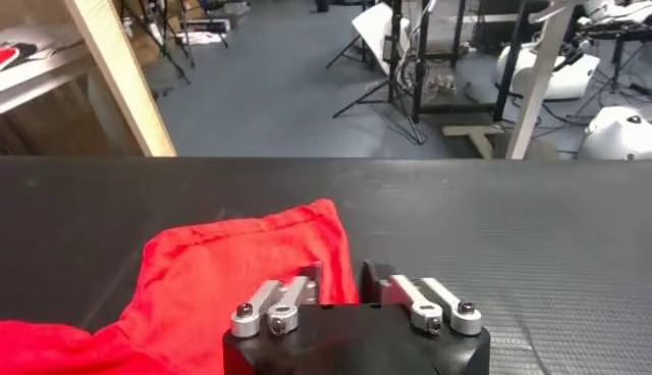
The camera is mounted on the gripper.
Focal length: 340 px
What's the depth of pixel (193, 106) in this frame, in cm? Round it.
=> Approximately 251 cm.
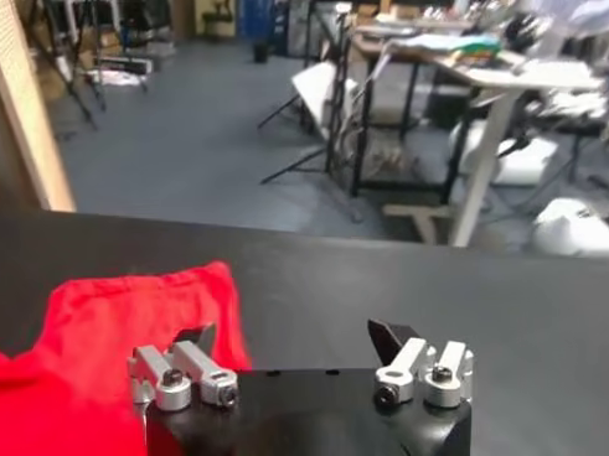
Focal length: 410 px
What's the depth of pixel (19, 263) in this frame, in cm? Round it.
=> Approximately 36 cm.
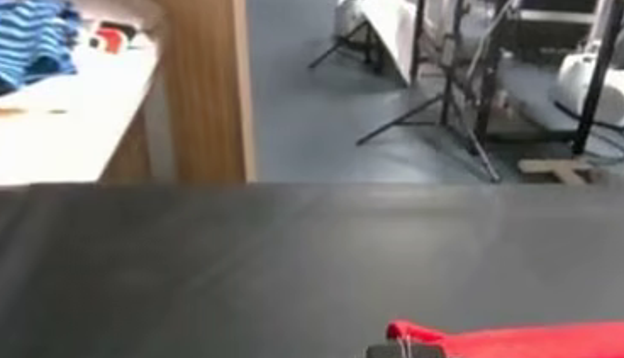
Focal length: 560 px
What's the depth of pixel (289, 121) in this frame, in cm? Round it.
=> Approximately 260 cm.
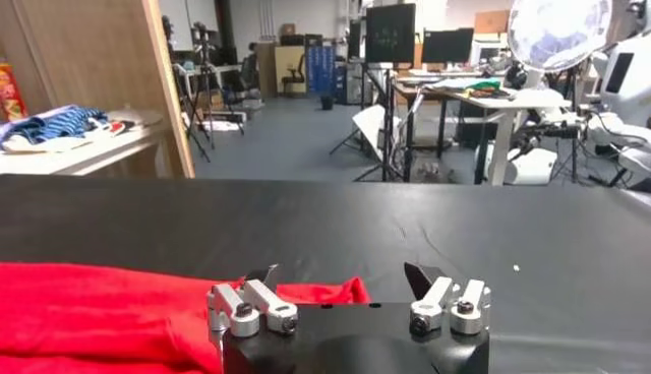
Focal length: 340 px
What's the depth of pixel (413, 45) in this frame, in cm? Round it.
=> Approximately 192 cm.
